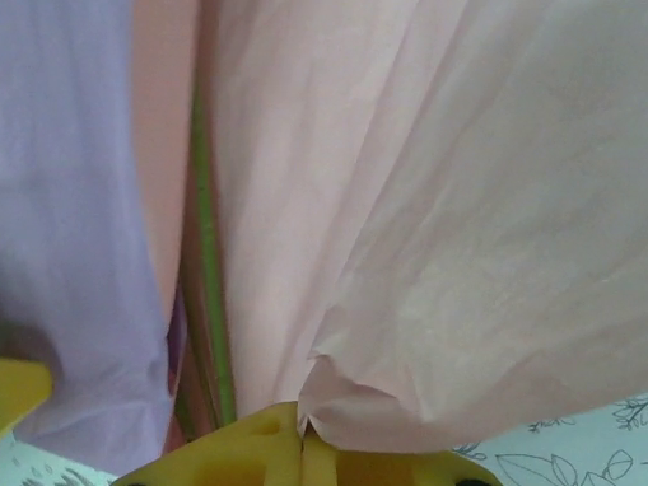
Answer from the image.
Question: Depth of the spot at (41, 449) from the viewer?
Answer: 253 millimetres

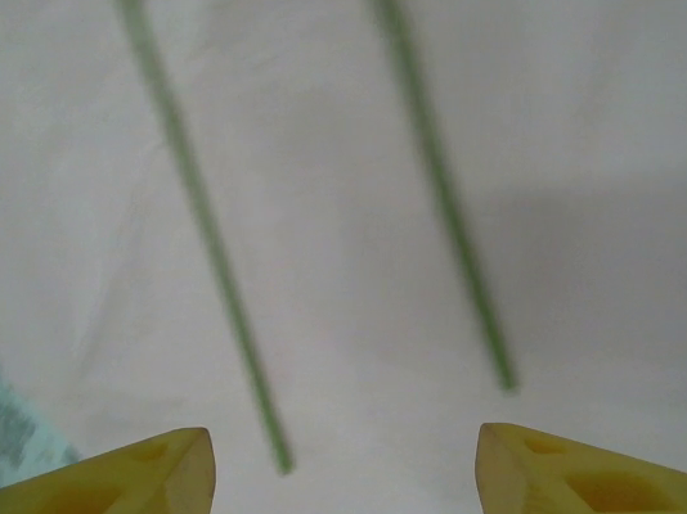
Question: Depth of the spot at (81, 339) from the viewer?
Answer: 303 millimetres

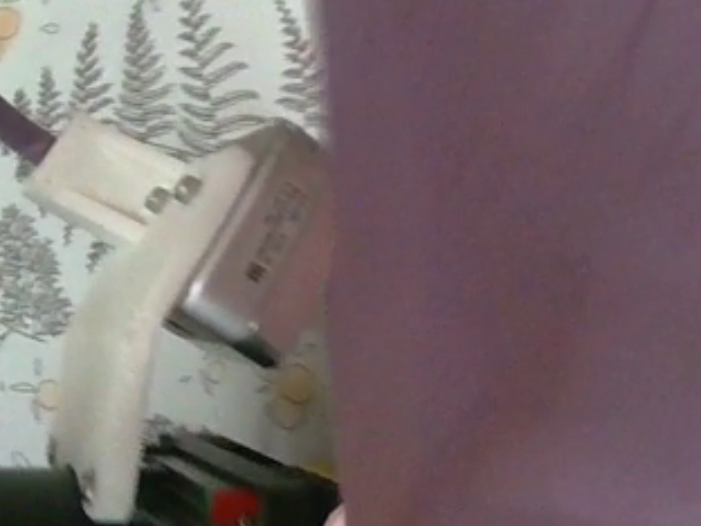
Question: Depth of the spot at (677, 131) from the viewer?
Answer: 185 millimetres

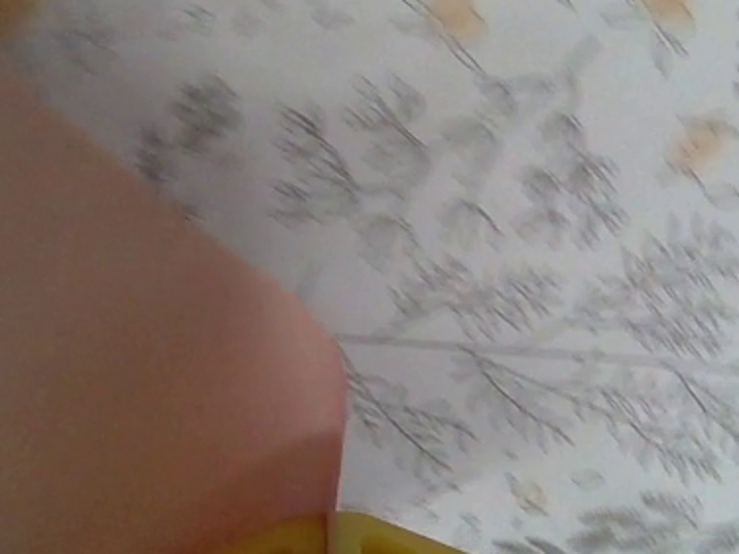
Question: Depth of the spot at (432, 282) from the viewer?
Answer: 223 millimetres

